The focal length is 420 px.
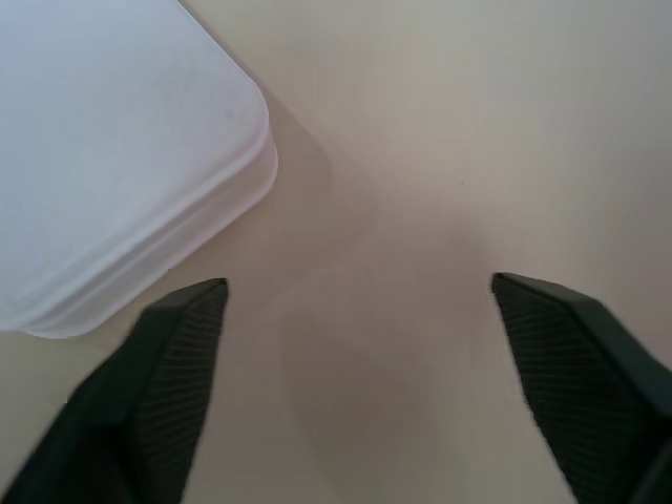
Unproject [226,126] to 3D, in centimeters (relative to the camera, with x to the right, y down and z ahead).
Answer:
(-2.8, -3.4, 11.2)

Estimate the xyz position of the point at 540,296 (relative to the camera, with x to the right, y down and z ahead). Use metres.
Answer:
(0.040, 0.009, 0.079)

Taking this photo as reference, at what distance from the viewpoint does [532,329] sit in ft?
0.271

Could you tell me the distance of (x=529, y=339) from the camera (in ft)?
0.278

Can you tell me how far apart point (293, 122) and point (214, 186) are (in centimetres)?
4.5

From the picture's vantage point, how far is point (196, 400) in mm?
78

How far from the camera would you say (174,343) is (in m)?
0.067

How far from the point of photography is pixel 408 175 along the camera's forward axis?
0.135 m

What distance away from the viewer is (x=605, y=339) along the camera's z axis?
64 millimetres

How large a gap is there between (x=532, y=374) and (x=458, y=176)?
7.2cm

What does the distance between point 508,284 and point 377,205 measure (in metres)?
0.051

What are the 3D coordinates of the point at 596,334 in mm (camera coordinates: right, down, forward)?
(43, 13, 65)

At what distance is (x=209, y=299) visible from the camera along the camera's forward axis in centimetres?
8.6

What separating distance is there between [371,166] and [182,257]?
0.215ft

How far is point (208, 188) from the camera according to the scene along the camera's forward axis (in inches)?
4.18

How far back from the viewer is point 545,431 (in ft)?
0.261

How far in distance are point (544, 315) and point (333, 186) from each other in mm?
76
